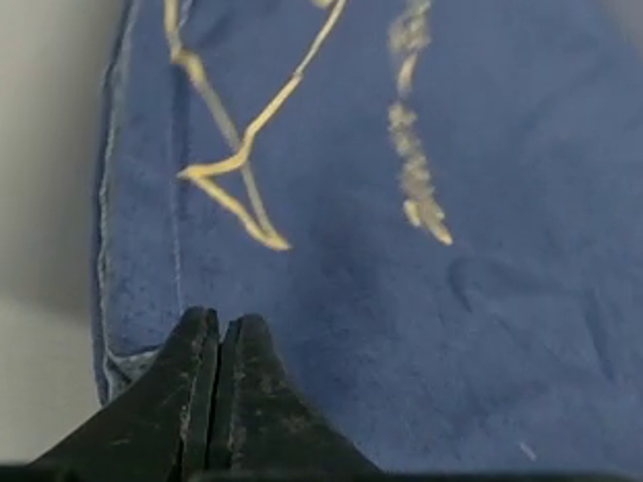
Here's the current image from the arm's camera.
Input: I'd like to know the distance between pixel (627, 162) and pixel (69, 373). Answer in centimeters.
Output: 41.0 centimeters
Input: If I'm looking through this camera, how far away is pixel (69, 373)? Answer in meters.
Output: 0.290 meters
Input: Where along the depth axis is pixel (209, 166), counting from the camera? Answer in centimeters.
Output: 32.7 centimeters
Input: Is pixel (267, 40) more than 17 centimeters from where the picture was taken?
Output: yes
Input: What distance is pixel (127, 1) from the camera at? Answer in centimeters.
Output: 34.2 centimeters
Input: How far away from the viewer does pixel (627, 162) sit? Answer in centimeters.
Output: 55.5 centimeters
